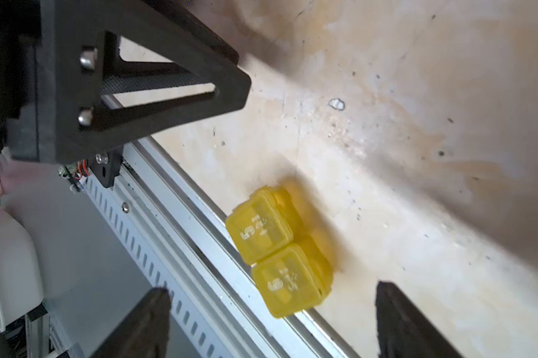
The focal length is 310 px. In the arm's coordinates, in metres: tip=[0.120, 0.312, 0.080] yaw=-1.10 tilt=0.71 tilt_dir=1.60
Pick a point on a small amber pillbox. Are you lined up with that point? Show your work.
Small amber pillbox: at (278, 252)
Going straight down, the gripper lands at: (360, 225)
Gap right in the picture ≈ -0.032 m
Gap up in the picture ≈ -0.015 m
Picture right, in the arm's axes = (cos(yaw), sin(yaw)) = (cos(-1.10), sin(-1.10)) = (0.454, -0.891)
Picture up, in the arm's axes = (-sin(yaw), cos(yaw)) = (0.891, 0.454)
Move = gap right * picture right + gap up * picture up = -0.032 * (0.454, -0.891) + (-0.015) * (0.891, 0.454) = (-0.028, 0.022) m
Goal = tip + move = (0.120, 0.312) + (-0.028, 0.022) = (0.092, 0.334) m
Distance to move = sqrt((-0.028)^2 + 0.022^2) = 0.036 m
Lined up (within 0.02 m)? 0.036 >= 0.02, so no
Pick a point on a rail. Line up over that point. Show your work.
Rail: at (207, 248)
Going straight down, the gripper lands at: (360, 225)
Gap right in the picture ≈ -0.115 m
Gap up in the picture ≈ -0.052 m
Picture right, in the arm's axes = (cos(yaw), sin(yaw)) = (cos(-1.10), sin(-1.10)) = (0.454, -0.891)
Picture up, in the arm's axes = (-sin(yaw), cos(yaw)) = (0.891, 0.454)
Move = gap right * picture right + gap up * picture up = -0.115 * (0.454, -0.891) + (-0.052) * (0.891, 0.454) = (-0.099, 0.079) m
Goal = tip + move = (0.120, 0.312) + (-0.099, 0.079) = (0.021, 0.391) m
Distance to move = sqrt((-0.099)^2 + 0.079^2) = 0.127 m
Lined up to begin with (within 0.02 m)? 0.127 >= 0.02, so no
